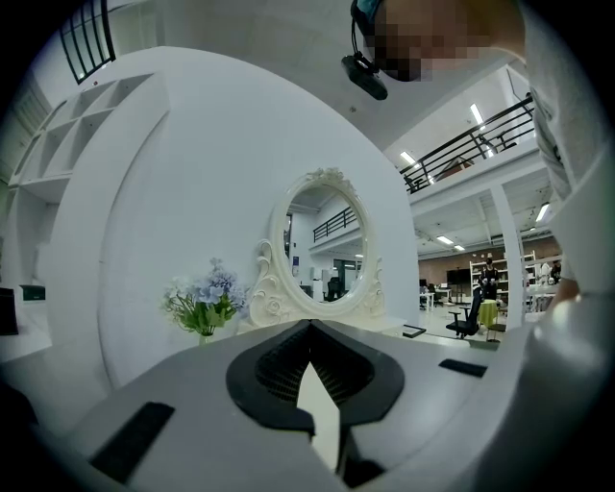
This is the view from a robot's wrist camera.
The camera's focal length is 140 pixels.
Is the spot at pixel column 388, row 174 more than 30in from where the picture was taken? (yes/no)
Yes.

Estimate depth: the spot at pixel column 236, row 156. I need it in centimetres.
About 55.7cm.

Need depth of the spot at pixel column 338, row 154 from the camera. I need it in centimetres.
About 83.9cm.

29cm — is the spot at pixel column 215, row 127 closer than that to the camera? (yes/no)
No.

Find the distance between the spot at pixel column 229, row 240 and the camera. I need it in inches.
About 19.2in.

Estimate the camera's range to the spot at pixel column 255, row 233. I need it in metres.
About 0.532m.

